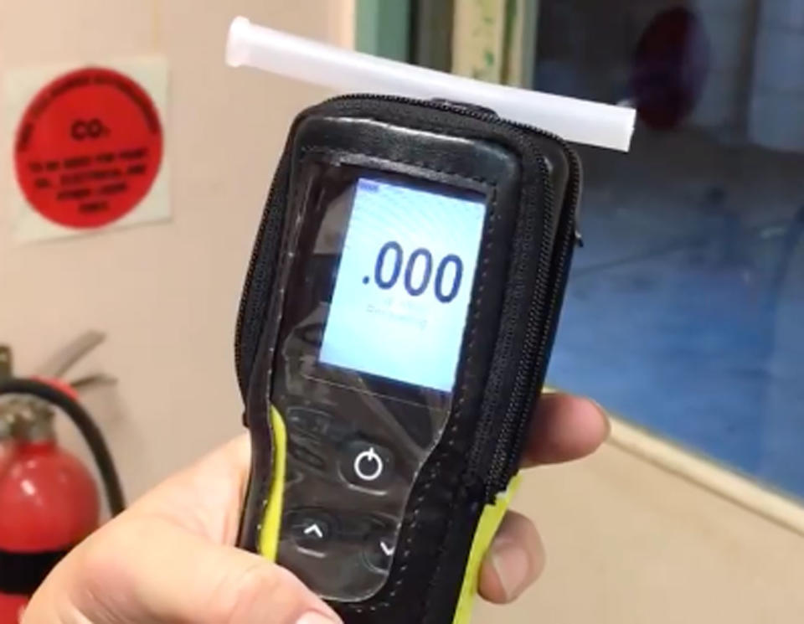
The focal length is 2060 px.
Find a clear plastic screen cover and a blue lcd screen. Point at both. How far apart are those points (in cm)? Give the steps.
Clear plastic screen cover: at (368, 363), depth ≈ 51.0 cm
Blue lcd screen: at (404, 284), depth ≈ 50.9 cm
Difference in the image plane ≈ 2.1 cm
Depth difference = 51.0 − 50.9 = 0.1 cm
Straight-line distance = √(difference in the image plane² + depth difference²) = √(2.1² + 0.1²) = 2.1 cm
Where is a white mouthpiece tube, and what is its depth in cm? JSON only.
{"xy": [424, 85], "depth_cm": 52.6}
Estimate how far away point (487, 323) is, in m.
0.497
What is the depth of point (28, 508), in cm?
72.4
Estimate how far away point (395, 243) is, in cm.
50.8
